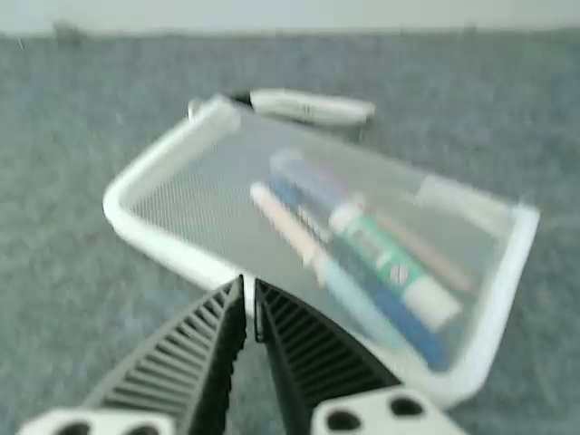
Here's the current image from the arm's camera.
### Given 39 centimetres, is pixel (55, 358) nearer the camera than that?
Yes.

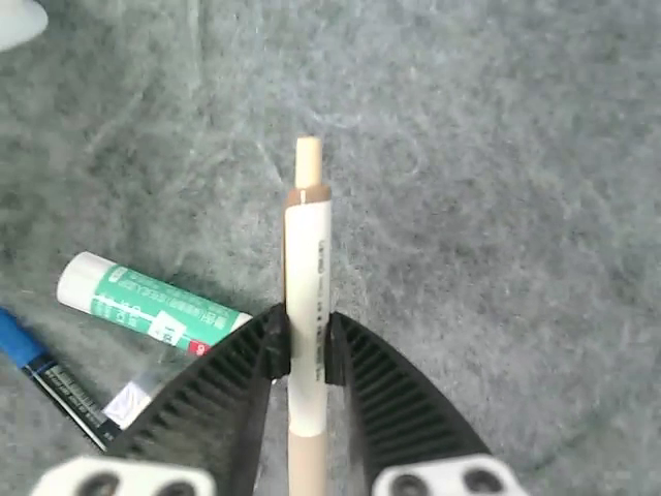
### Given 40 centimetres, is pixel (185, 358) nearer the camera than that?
Yes.

